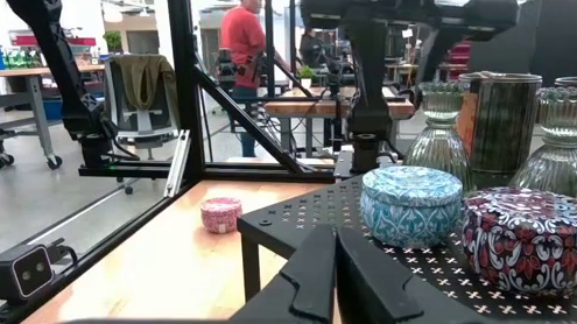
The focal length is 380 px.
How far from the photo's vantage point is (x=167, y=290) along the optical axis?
0.425 m

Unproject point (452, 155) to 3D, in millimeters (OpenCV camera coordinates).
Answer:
(127, -5, 284)

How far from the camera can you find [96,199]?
9.039 feet

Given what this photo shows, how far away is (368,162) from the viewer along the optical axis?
2.356 ft

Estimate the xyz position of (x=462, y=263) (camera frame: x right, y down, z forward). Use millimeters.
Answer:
(95, 56, 198)

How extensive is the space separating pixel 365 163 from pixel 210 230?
323mm

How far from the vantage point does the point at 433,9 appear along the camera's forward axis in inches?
13.40

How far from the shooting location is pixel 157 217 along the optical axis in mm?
625

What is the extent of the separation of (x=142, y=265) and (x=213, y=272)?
98 mm

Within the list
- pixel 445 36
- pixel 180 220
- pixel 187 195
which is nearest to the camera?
pixel 445 36

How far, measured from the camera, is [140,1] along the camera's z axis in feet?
13.853

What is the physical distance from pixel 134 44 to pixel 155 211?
12.629 ft

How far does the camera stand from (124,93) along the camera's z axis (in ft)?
7.786

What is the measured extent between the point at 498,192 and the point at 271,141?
0.599 meters

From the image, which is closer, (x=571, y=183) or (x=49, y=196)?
(x=571, y=183)

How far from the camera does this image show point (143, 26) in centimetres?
398.3

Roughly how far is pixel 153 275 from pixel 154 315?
0.264ft

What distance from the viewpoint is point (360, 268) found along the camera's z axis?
0.078 m

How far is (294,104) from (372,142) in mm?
1159

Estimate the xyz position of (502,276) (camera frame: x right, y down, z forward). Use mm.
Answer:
(101, 54, 169)

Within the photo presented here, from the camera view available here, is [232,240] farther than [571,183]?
Yes

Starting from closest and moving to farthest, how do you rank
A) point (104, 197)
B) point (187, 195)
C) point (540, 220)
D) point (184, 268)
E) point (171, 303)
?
point (540, 220), point (171, 303), point (184, 268), point (187, 195), point (104, 197)

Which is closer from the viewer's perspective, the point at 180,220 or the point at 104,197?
the point at 180,220
